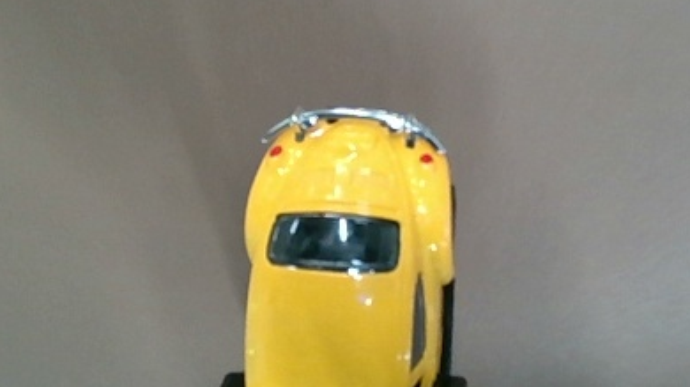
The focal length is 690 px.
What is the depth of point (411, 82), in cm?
19.2
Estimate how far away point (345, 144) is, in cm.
14.3
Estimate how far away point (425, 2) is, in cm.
18.6
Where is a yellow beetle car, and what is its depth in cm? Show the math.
Position in the image: (347, 221)
Opposite edges: (246, 332), (446, 332)
Size in the image = 446 − 246 = 200 px
True size ≈ 4.2 cm
Distance from the camera = focal length × true size ÷ size in the image = 690 × 4.2 ÷ 200 = 14.5 cm
